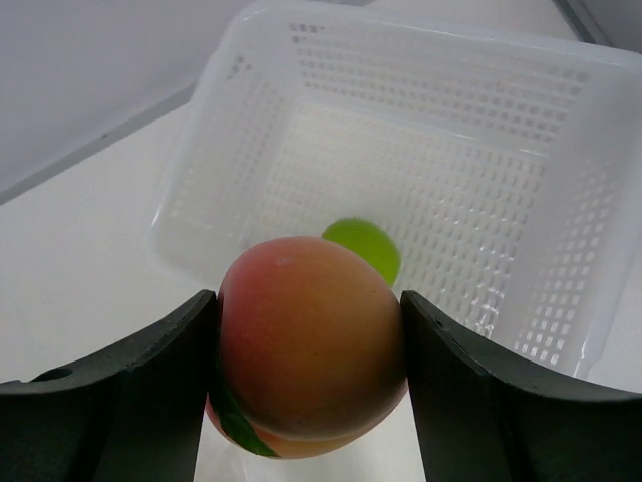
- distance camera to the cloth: no cloth in this image
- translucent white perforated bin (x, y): (562, 300)
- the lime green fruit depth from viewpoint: 317mm
